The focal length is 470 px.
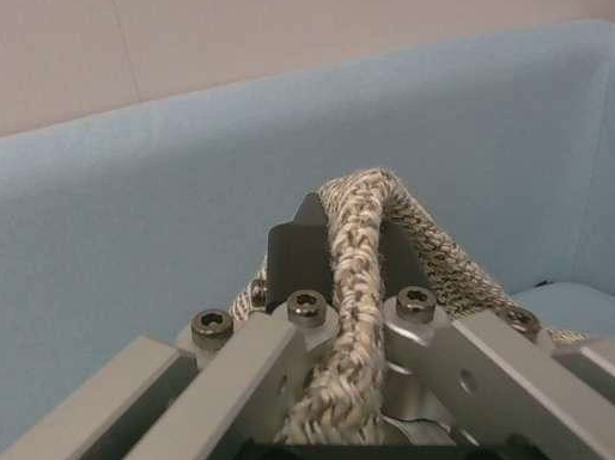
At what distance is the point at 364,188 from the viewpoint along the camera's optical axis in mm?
180

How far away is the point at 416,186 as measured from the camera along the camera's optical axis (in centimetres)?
53.9

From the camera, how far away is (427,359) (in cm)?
12.4

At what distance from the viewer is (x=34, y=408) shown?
1.519 feet

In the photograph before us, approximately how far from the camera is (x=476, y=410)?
0.355ft

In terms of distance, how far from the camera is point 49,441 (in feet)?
0.26

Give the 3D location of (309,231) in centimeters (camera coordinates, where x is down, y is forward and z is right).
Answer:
(0.0, 16.6, 0.0)

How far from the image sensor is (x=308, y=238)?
0.16m

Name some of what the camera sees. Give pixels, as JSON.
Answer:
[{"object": "knit", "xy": [353, 275]}]

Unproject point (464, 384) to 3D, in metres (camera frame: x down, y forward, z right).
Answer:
(0.036, 0.111, 0.036)

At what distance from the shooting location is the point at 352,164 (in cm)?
49.3
